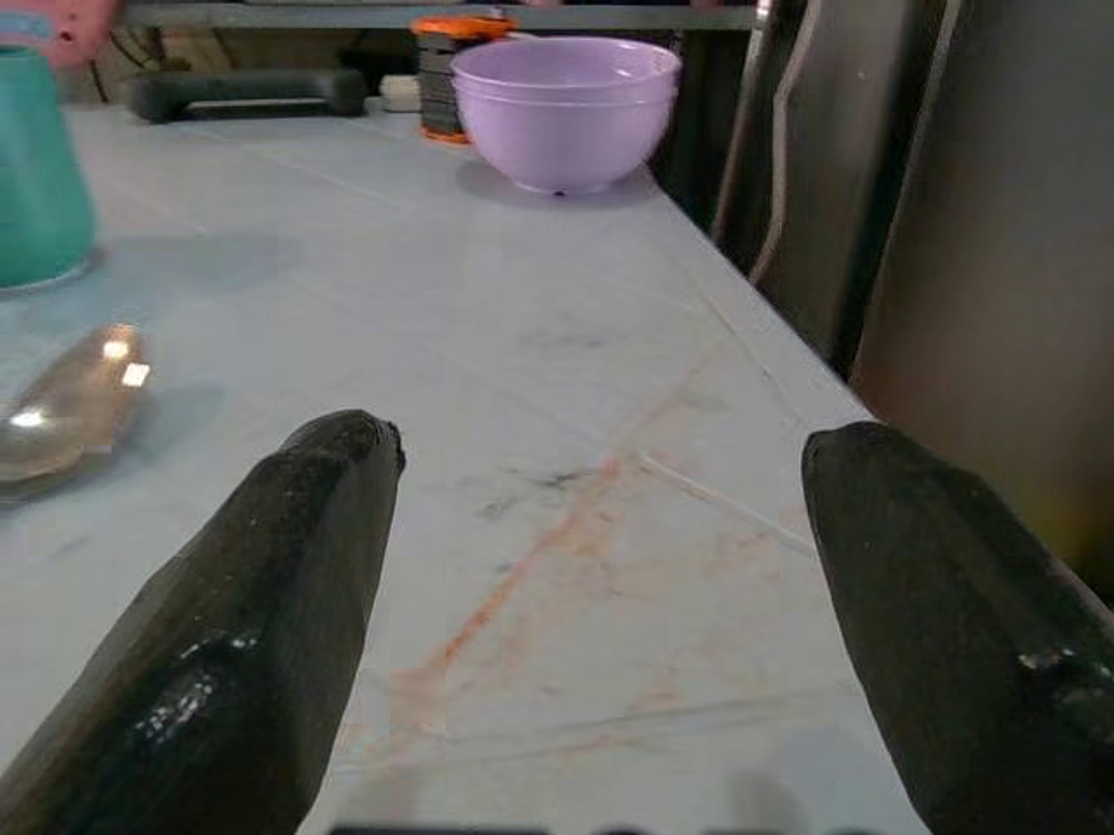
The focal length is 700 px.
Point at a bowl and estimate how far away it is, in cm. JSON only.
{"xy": [554, 146], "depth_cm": 43.0}
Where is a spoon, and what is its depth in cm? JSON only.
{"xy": [67, 421], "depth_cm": 21.1}
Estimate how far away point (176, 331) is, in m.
0.293
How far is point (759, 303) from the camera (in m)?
0.341
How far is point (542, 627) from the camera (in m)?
0.173
